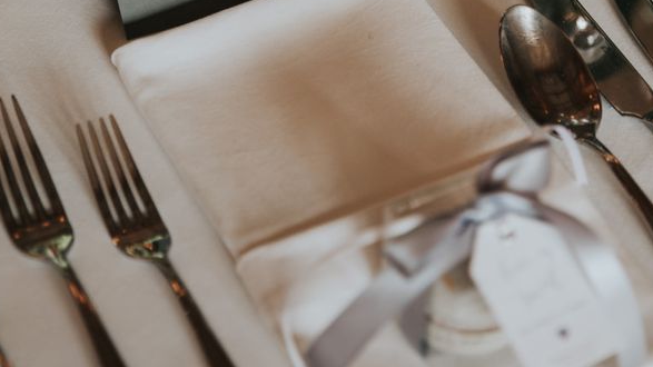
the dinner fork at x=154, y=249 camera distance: 55.9cm
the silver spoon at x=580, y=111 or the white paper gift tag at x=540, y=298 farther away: The silver spoon
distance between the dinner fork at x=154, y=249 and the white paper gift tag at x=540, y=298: 15.9cm
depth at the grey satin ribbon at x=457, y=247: 48.0cm
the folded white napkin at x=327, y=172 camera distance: 57.6cm
